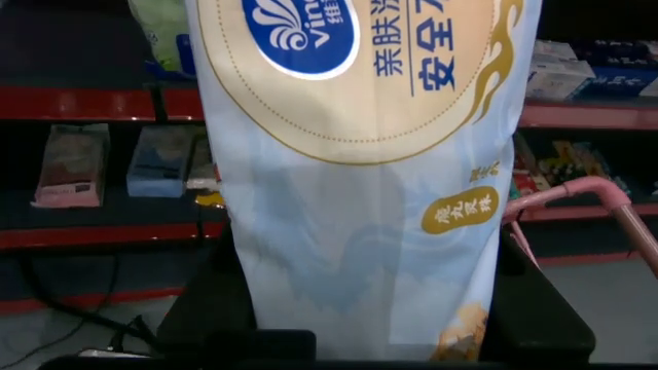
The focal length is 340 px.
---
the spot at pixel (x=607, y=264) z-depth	147.8 centimetres
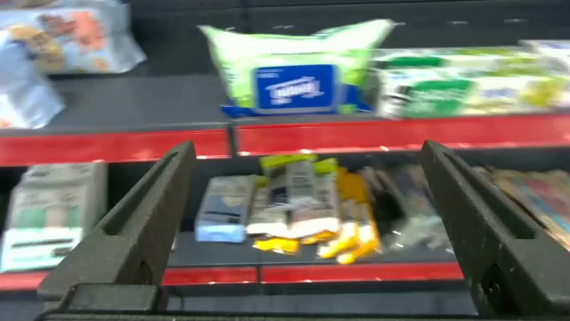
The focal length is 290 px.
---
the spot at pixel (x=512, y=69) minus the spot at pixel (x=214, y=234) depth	-35.4 centimetres
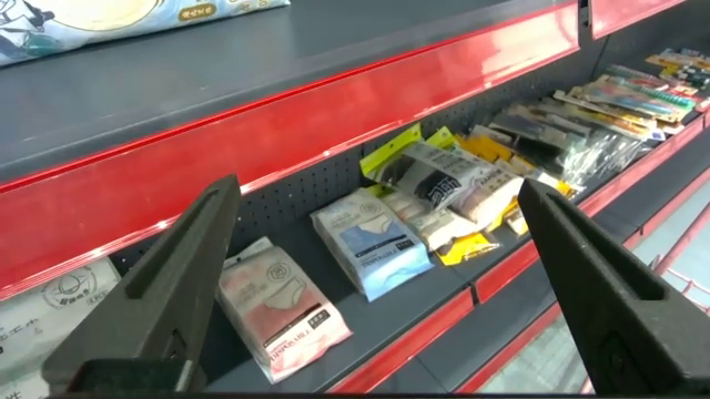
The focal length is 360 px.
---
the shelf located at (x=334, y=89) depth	19.4 centimetres
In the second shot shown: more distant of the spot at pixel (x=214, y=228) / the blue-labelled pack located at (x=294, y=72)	The spot at pixel (x=214, y=228)
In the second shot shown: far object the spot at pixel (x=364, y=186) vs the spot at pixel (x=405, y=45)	The spot at pixel (x=364, y=186)
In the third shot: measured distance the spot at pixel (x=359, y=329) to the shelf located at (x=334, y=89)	40.3 centimetres
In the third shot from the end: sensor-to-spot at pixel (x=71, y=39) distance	44.8 centimetres
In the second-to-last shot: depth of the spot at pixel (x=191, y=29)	59.4 centimetres
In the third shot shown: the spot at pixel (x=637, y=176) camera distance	77.7 centimetres
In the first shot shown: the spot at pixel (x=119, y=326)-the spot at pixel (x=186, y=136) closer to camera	The spot at pixel (x=186, y=136)
